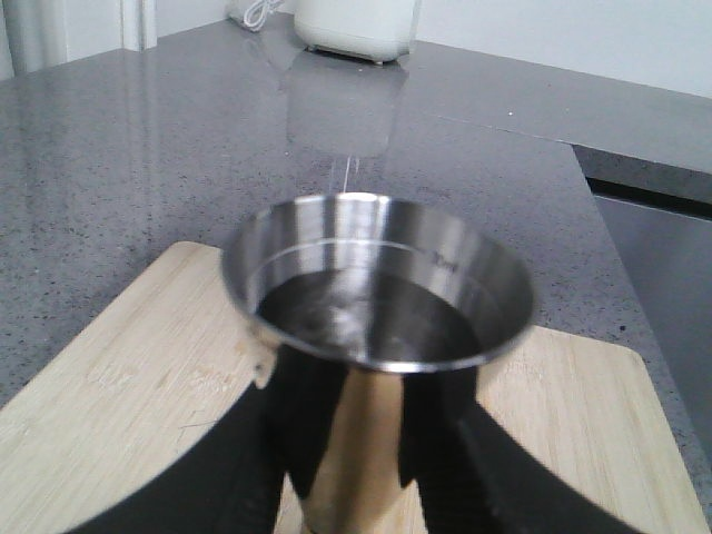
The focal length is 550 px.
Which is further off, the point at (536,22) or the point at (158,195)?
The point at (536,22).
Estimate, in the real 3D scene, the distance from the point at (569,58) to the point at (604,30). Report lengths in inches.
3.3 in.
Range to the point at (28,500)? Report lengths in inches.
7.3 in.
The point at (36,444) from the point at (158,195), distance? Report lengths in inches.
9.8 in.
